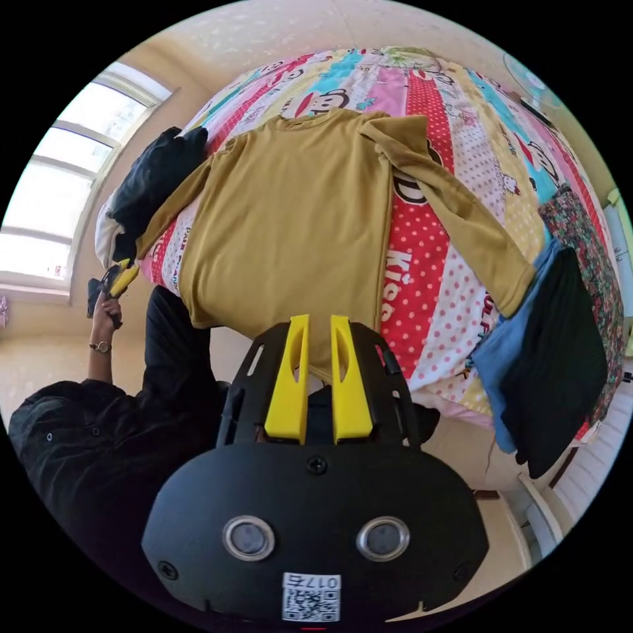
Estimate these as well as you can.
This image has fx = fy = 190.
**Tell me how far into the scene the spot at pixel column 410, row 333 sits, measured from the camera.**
9.0 inches

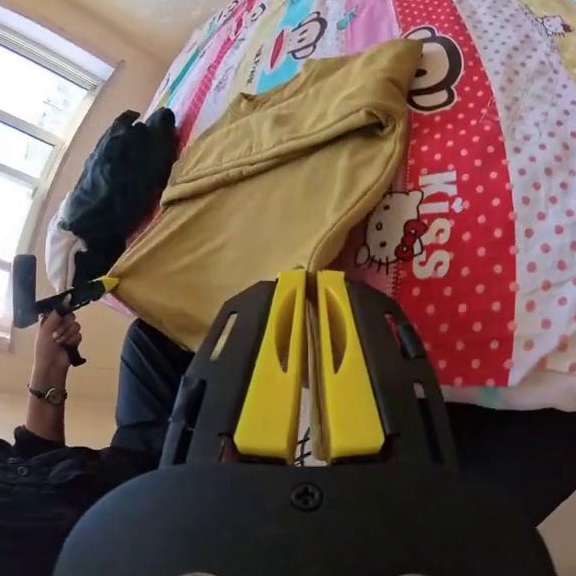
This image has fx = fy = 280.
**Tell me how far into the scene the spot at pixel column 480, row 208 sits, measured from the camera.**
7.9 inches

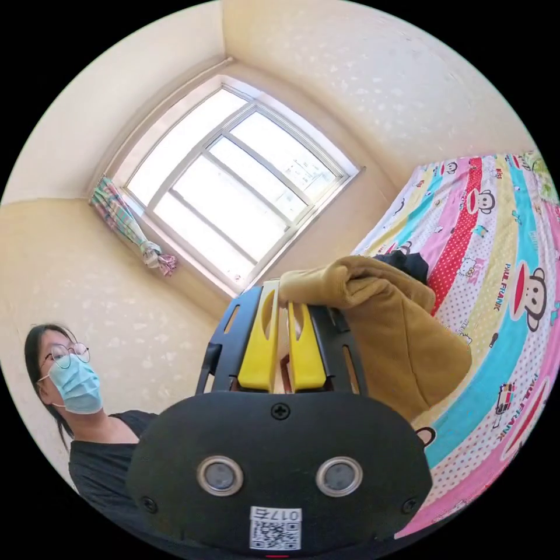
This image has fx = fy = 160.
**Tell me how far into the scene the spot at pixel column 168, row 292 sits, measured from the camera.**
49.4 inches

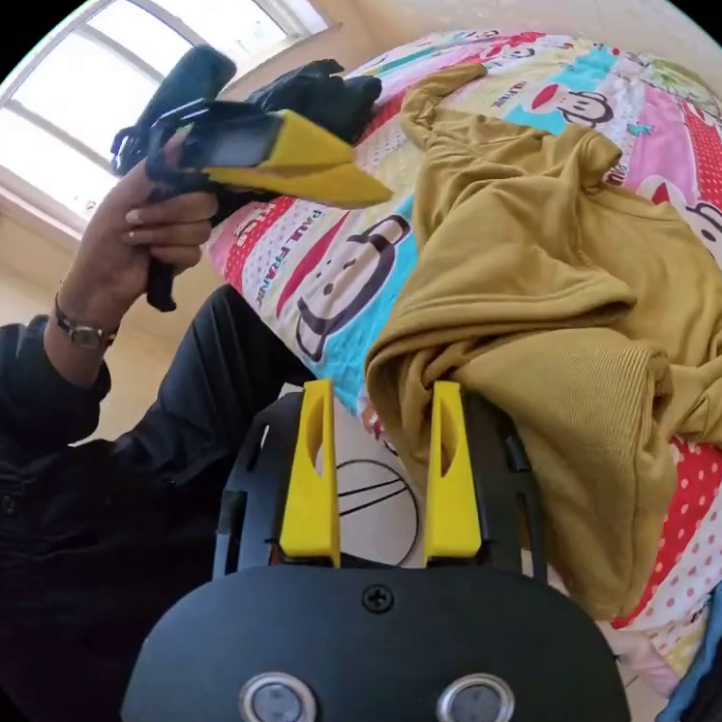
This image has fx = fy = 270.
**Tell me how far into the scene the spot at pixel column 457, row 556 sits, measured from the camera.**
2.1 inches

